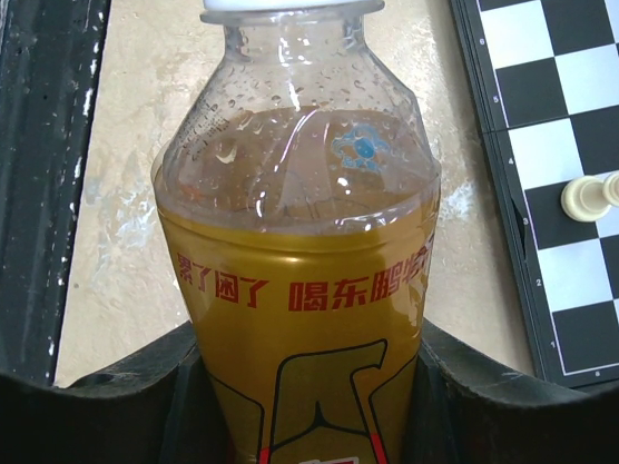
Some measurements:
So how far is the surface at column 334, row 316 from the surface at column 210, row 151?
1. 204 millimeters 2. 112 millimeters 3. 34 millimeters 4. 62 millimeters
3
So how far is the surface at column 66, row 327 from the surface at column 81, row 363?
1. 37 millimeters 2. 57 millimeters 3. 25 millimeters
3
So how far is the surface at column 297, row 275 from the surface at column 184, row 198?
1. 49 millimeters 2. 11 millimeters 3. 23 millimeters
3
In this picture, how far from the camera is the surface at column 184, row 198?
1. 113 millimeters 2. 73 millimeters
2
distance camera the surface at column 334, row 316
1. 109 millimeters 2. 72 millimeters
2
